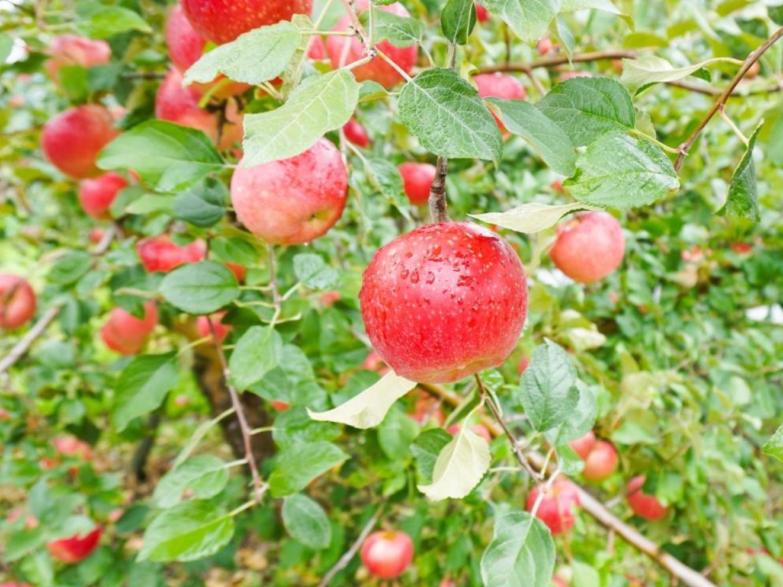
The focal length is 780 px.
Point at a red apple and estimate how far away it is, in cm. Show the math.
Location: (443, 301)
Endpoints: (368, 333), (523, 269)
Apparent span = sqrt((523 - 368)**2 + (333 - 269)**2) = 168 px
True span ~ 8.9 cm
Depth = focal length * true span / apparent span = 780 * 8.9 / 168 = 41.3 cm
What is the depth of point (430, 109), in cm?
34.8
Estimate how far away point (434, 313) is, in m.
0.412
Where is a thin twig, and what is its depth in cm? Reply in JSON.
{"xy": [735, 82], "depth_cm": 34.7}
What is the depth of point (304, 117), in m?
0.337
